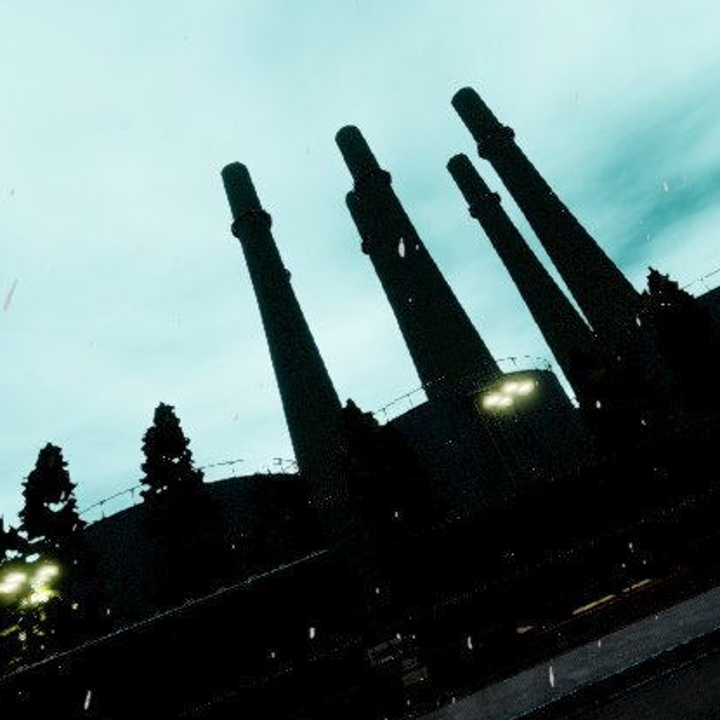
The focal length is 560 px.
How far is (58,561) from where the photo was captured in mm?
27928

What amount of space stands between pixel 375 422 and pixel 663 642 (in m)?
23.4

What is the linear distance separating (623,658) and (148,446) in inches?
1027

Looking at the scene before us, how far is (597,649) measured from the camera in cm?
1487

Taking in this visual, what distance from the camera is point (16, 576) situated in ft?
85.9

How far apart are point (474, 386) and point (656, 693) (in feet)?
93.1

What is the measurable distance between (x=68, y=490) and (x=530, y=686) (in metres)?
25.3

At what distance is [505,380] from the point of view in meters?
38.9

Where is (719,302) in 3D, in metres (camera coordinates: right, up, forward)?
(25.20, 4.22, 39.33)

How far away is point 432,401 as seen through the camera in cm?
3826

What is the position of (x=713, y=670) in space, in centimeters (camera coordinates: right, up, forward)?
(592, -510, 1022)

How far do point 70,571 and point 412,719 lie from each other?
63.5 feet

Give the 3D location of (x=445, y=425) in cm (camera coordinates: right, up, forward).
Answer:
(555, -410, 3754)

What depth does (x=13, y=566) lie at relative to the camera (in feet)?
125

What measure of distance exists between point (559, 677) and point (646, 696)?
11.0 ft

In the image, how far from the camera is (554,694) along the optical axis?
12.0 meters

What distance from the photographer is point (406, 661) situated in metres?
29.2

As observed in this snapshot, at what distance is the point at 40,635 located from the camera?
26320mm
